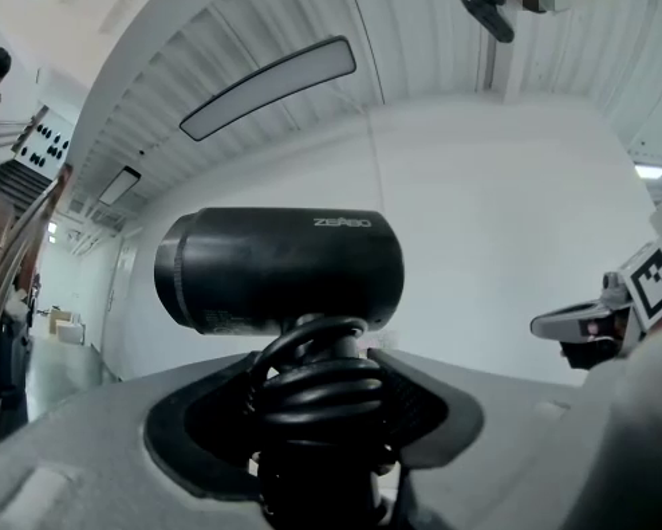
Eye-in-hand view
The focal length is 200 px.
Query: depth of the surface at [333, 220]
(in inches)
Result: 4 inches
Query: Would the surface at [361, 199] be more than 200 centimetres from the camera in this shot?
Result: nope
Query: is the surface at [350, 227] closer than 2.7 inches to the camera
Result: nope
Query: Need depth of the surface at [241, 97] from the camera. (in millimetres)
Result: 929 millimetres
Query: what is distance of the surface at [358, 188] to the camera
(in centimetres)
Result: 120 centimetres
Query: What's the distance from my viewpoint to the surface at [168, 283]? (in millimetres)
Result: 95 millimetres
